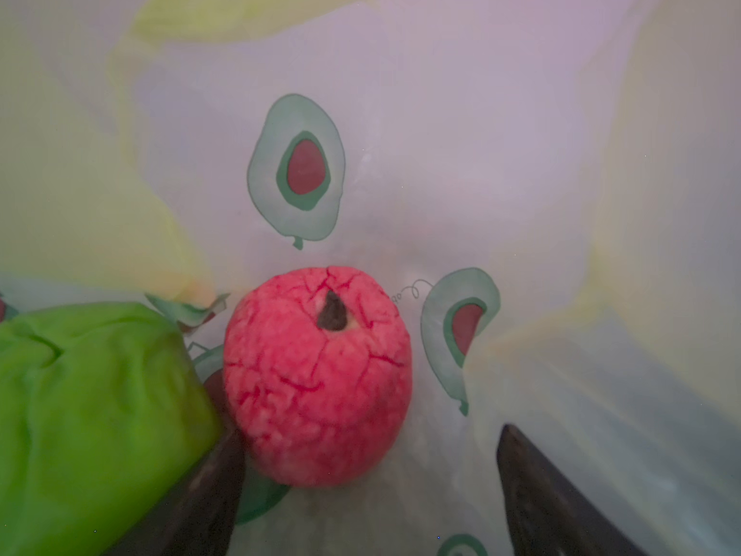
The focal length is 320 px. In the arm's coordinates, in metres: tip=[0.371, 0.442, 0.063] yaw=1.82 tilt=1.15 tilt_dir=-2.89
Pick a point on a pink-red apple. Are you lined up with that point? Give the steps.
Pink-red apple: pixel (319, 374)
Going straight down, the gripper lands at: (364, 444)
Gap right in the picture ≈ -0.012 m
Gap up in the picture ≈ 0.014 m
Picture right, in the arm's axes = (cos(yaw), sin(yaw)) = (cos(1.82), sin(1.82)) = (-0.247, 0.969)
Picture up, in the arm's axes = (-sin(yaw), cos(yaw)) = (-0.969, -0.247)
Move = gap right * picture right + gap up * picture up = -0.012 * (-0.247, 0.969) + 0.014 * (-0.969, -0.247) = (-0.011, -0.015) m
Goal = tip + move = (0.371, 0.442) + (-0.011, -0.015) = (0.360, 0.427) m
Length of the move = sqrt((-0.011)^2 + (-0.015)^2) = 0.019 m
Lined up (within 0.02 m)? 0.019 < 0.02, so yes
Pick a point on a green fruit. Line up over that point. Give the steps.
Green fruit: pixel (53, 419)
Going straight down, the gripper lands at: (364, 444)
Gap right in the picture ≈ -0.068 m
Gap up in the picture ≈ 0.000 m
Picture right, in the arm's axes = (cos(yaw), sin(yaw)) = (cos(1.82), sin(1.82)) = (-0.247, 0.969)
Picture up, in the arm's axes = (-sin(yaw), cos(yaw)) = (-0.969, -0.247)
Move = gap right * picture right + gap up * picture up = -0.068 * (-0.247, 0.969) + 0.000 * (-0.969, -0.247) = (0.017, -0.066) m
Goal = tip + move = (0.371, 0.442) + (0.017, -0.066) = (0.388, 0.376) m
Length of the move = sqrt(0.017^2 + (-0.066)^2) = 0.068 m
Lined up before the move (within 0.02 m)? 0.068 >= 0.02, so no
